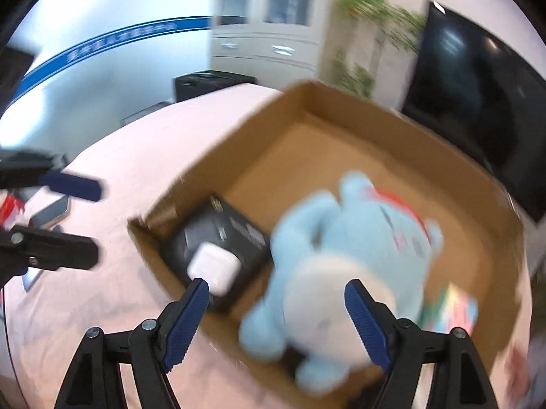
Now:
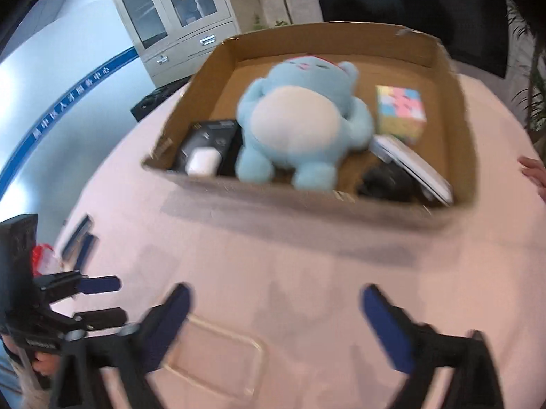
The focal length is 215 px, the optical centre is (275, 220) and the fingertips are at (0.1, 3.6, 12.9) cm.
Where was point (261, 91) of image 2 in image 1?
[320, 231]
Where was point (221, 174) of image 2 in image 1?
[222, 310]
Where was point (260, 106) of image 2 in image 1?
[309, 273]
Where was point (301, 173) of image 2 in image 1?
[312, 365]
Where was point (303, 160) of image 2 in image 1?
[322, 355]
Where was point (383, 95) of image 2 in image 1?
[448, 306]
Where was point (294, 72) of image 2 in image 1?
[384, 247]
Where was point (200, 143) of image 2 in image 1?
[212, 236]
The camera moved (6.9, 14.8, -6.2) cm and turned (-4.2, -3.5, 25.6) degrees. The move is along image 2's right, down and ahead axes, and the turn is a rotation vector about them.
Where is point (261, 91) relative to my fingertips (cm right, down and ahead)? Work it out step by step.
In image 1: (320, 231)
Lens distortion: too large to triangulate
Estimated depth ≈ 24.8 cm
Right of the camera ≈ -1.9 cm
Down from the camera ≈ -17.2 cm
Offset = (right, down, depth) - fingertips = (-1.9, -17.2, 24.8) - (0.1, 3.6, 12.9) = (-2.0, -20.8, 11.9) cm
Is that point where the fingertips would close? no
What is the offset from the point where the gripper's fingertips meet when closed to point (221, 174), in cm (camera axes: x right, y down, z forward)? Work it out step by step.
In image 1: (222, 310)
Lens distortion: small
With the camera's turn undone = (222, 310) rotated by (4.2, 3.5, -25.6) degrees = (276, 302)
Disparity in y = 302 - 174 = 128 px
Pixels from centre = 302 - 220 = 82 px
Depth = (focal length · move down - pixels from centre · move ahead) / disparity = (215 · 14.8 - 82 · (-6.2)) / 128 = (3182 - (-508.4)) / 128 = 3690.4 / 128 = 28.8 cm
Right of the camera ≈ -7.6 cm
Down from the camera ≈ -6.4 cm
Offset = (right, down, depth) - fingertips = (-7.6, -6.4, 28.8) - (0.1, 3.6, 12.9) = (-7.7, -10.0, 15.9) cm
Is that point where the fingertips would close? no
